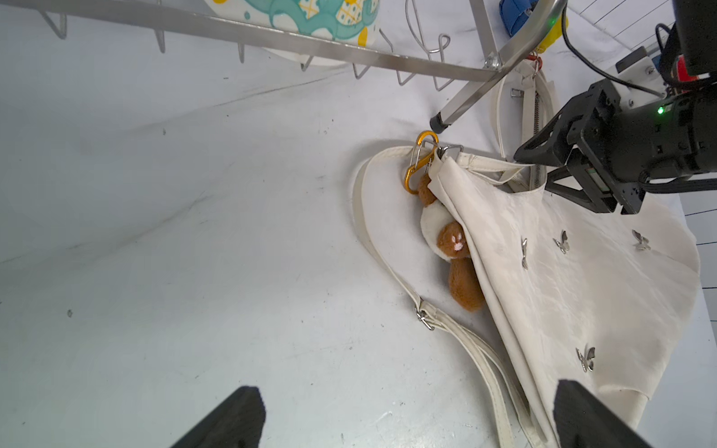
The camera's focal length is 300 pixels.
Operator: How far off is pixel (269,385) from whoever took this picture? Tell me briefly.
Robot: About 19 cm from the camera.
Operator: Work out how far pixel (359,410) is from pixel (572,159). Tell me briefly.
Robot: Roughly 23 cm.
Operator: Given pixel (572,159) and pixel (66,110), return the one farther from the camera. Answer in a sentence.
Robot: The farther one is pixel (572,159).
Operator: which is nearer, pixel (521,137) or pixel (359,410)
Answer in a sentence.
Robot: Pixel (359,410) sits closer.
